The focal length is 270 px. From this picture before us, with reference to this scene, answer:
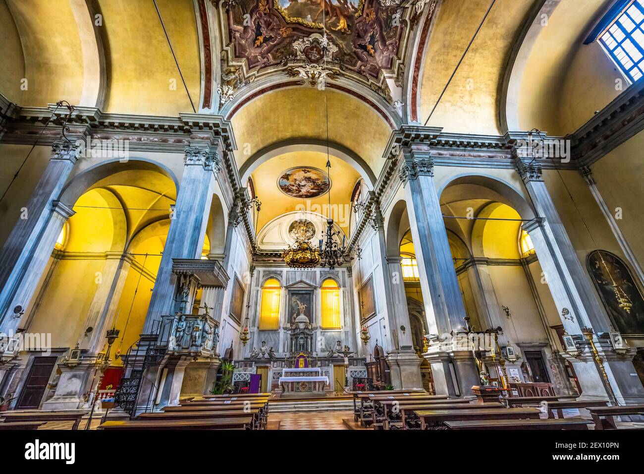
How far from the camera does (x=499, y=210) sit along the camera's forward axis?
11.8 meters

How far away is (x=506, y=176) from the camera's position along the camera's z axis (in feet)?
28.6

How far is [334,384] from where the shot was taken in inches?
506

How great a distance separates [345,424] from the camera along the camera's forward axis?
5812 mm

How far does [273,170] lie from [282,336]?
30.0ft

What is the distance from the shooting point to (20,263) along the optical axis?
592cm

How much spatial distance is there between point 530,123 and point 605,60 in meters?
2.20

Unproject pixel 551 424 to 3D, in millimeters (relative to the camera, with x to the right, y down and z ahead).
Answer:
(1908, 1554, 2264)

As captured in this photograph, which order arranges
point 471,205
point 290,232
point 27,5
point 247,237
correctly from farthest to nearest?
1. point 290,232
2. point 247,237
3. point 471,205
4. point 27,5

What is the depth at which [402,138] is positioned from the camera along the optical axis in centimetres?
855

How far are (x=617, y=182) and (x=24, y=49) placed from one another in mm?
16960

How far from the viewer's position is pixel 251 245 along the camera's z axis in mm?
15570

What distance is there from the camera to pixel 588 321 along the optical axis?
258 inches

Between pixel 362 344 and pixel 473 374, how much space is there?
27.4ft

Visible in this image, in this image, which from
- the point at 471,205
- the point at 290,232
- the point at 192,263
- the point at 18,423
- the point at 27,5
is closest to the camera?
the point at 18,423

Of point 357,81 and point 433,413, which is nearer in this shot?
point 433,413

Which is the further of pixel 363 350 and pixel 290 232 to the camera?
pixel 290 232

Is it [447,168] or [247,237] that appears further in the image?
[247,237]

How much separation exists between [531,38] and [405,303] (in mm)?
9276

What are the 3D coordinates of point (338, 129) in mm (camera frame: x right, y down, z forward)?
(727, -4840, 12297)

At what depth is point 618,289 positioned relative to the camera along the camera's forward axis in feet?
23.0

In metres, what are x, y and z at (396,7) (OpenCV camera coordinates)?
(2.24, -6.93, 8.23)

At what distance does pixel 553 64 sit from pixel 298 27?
8.42 meters
